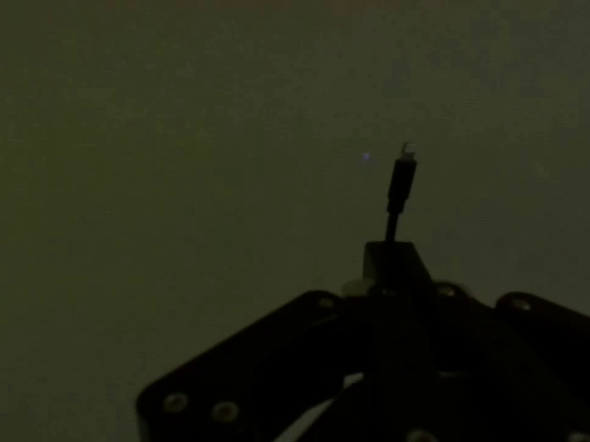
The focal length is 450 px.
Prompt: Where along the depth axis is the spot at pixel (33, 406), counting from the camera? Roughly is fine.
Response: 310mm

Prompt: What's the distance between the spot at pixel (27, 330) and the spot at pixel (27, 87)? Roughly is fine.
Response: 155mm

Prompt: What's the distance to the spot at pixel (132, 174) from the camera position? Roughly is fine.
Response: 270mm

